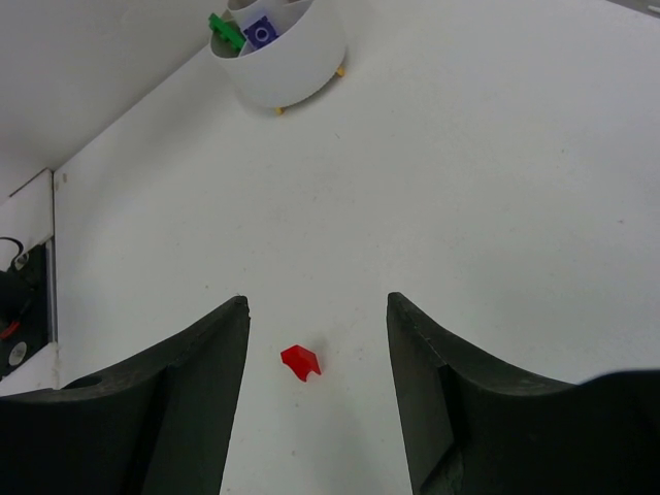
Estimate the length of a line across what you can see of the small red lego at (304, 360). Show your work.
Actual size ≈ 2.4 cm
Edge pixels: (289, 367), (316, 356)
Size in the image = sqrt((316 - 289)^2 + (367 - 356)^2) = 29 px
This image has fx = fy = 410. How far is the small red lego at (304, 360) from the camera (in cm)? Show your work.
Depth = focal length * actual size / size in the image = 410 * 2.4 / 29 = 33.9 cm
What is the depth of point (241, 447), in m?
0.33
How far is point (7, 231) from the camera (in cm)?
69.0
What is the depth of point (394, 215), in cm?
37.4
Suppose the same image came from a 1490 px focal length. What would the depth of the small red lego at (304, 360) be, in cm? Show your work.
Depth = focal length * actual size / size in the image = 1490 * 2.4 / 29 = 123.3 cm
